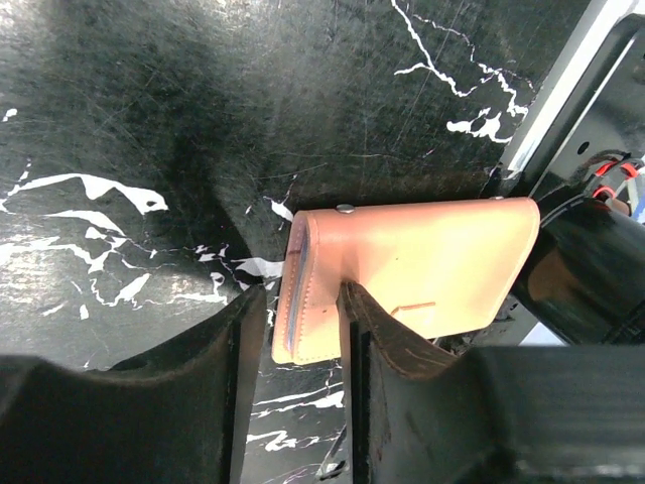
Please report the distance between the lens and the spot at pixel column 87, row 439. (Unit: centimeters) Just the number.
4.1
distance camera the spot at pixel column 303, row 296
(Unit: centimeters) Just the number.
14.2
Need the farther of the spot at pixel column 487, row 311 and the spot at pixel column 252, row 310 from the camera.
spot at pixel column 487, row 311
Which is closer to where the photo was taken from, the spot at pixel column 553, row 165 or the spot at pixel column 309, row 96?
spot at pixel column 309, row 96
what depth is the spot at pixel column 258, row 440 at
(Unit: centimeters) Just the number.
22.4
